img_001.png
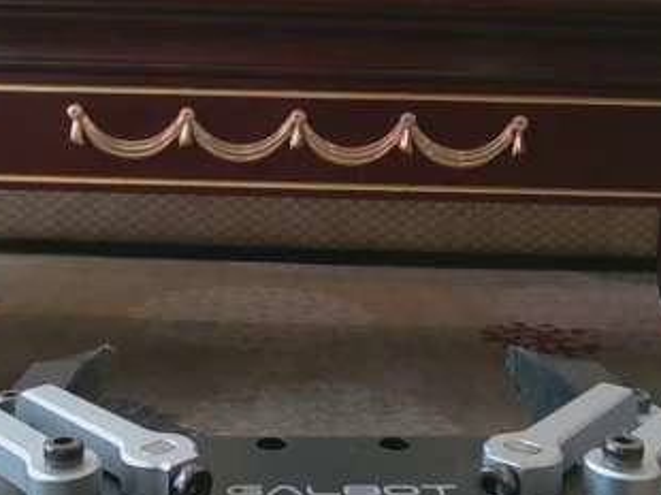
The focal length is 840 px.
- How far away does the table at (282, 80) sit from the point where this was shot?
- 81.2 centimeters
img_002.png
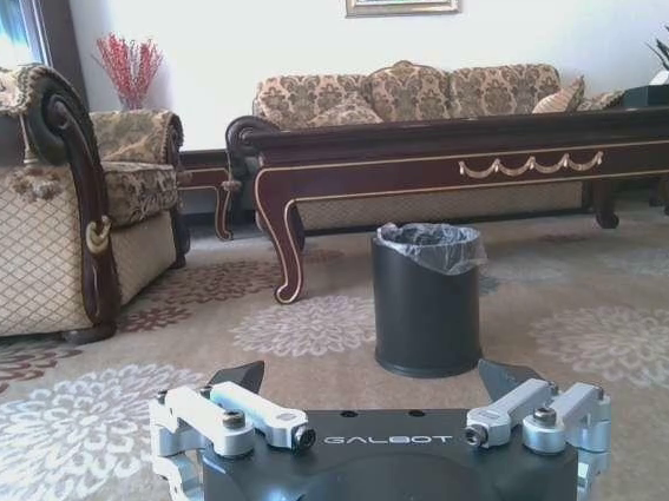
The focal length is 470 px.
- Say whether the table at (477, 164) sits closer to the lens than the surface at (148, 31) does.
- yes
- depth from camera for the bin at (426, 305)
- 85.9 centimeters
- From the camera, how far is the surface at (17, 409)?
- 89.4 centimeters
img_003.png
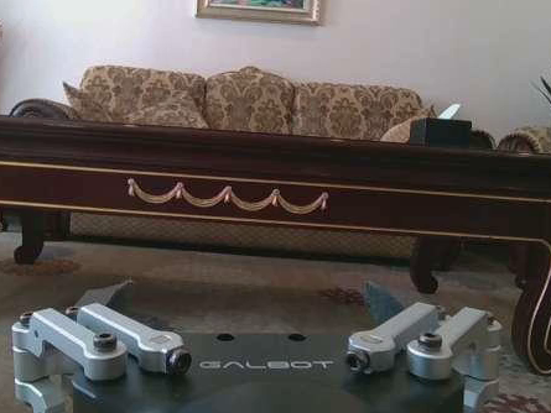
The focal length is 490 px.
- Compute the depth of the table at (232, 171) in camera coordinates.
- 109.3 centimeters
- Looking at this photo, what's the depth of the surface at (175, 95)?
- 276.0 centimeters
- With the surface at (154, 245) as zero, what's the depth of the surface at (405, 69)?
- 89.3 centimeters
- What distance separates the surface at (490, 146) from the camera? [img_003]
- 228.2 centimeters
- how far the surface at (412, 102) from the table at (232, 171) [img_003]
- 209.5 centimeters
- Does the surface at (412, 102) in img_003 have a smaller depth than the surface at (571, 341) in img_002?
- no
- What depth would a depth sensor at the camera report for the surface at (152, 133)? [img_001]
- 81.8 centimeters
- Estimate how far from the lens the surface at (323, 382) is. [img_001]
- 120.2 centimeters
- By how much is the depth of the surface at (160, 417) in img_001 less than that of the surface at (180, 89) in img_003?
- 172.9 centimeters
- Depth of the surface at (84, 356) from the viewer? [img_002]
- 112.9 centimeters
